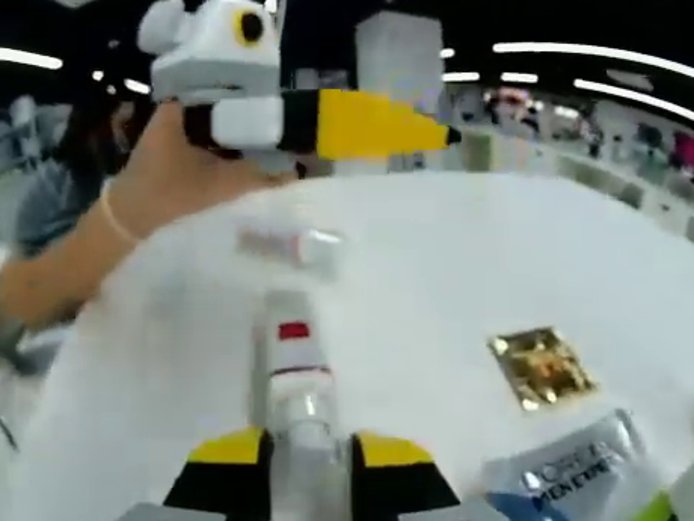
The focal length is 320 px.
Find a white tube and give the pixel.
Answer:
[296,387]

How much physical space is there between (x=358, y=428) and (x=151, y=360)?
14.4 centimetres

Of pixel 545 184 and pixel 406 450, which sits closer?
pixel 406 450

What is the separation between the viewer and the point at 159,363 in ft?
0.583

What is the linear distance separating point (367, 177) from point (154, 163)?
520 mm

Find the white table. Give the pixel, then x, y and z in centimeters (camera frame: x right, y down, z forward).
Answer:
(436, 265), at (8.6, 0.3, 29.9)

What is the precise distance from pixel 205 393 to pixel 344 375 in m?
0.082

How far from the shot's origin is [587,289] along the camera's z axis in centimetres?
25.9

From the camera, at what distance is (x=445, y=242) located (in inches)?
13.67

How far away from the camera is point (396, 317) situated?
0.226 meters

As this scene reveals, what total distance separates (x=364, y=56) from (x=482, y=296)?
4.703 meters

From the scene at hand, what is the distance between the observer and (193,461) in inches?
2.80

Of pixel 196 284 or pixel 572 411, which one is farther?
pixel 196 284

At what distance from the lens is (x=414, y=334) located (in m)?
0.209

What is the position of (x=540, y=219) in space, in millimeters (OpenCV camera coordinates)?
(308, -71, 440)

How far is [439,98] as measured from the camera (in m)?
4.041

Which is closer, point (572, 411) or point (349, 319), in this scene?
point (572, 411)

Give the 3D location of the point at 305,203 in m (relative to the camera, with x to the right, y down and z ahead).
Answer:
(-0.062, -0.089, 0.484)

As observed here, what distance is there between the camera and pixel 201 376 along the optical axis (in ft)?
0.561
